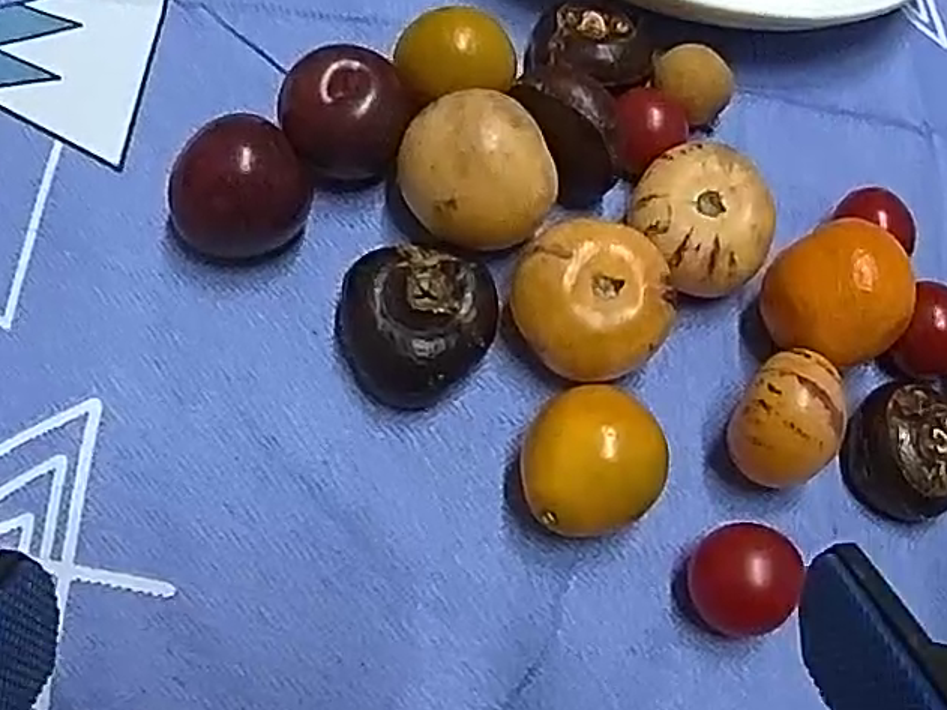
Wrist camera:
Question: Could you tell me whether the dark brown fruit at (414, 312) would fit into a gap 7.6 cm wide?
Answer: yes

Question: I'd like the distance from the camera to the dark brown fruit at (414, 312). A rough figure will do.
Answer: 24 cm

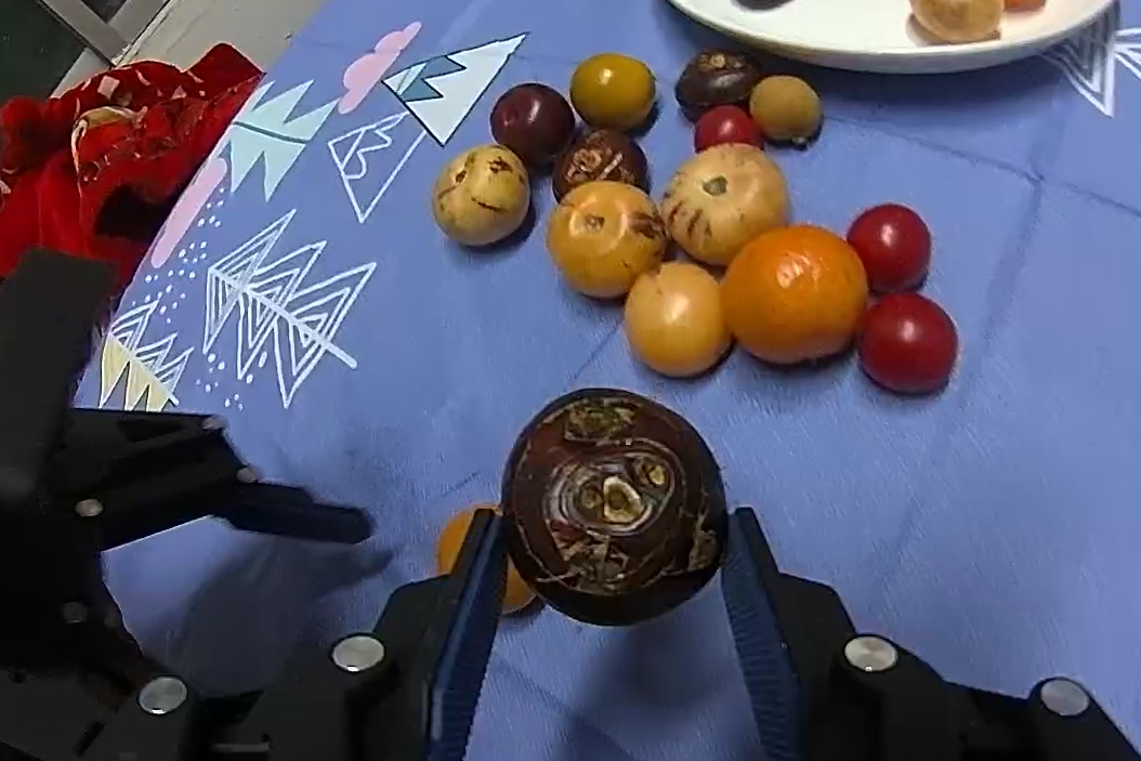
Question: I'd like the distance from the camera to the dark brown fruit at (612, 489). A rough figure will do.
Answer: 11 cm

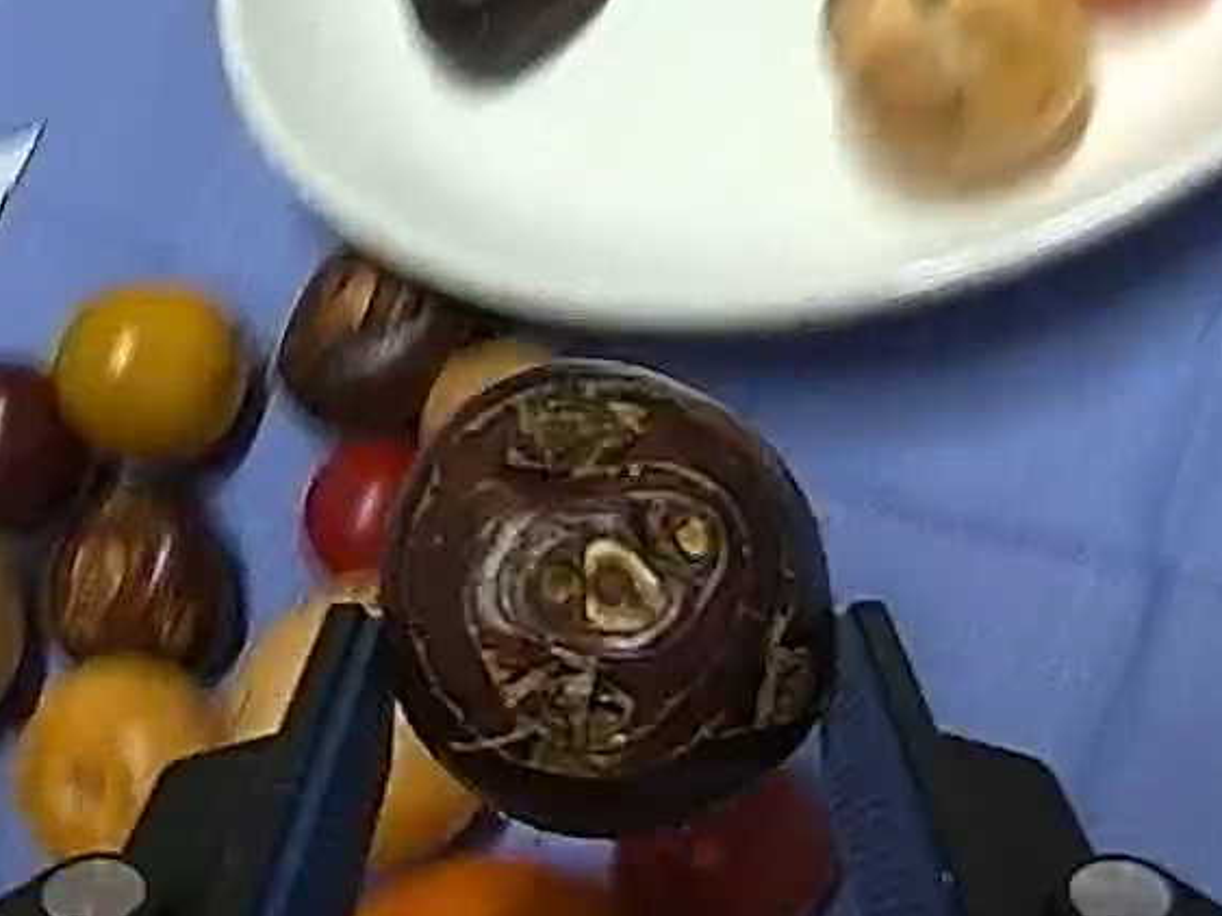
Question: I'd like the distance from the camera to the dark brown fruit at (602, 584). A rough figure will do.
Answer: 11 cm

